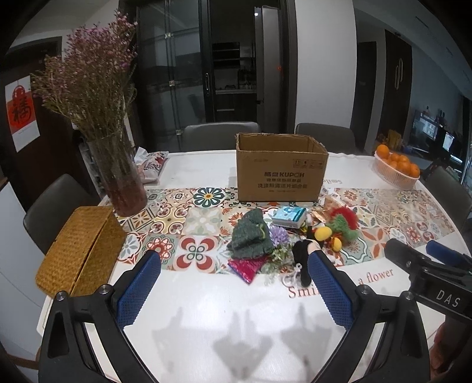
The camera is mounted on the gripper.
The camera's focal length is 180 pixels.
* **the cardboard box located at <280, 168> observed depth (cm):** 43
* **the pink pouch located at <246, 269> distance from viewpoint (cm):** 32
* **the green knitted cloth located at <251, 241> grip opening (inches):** 3
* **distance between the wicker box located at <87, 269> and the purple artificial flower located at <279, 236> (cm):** 39
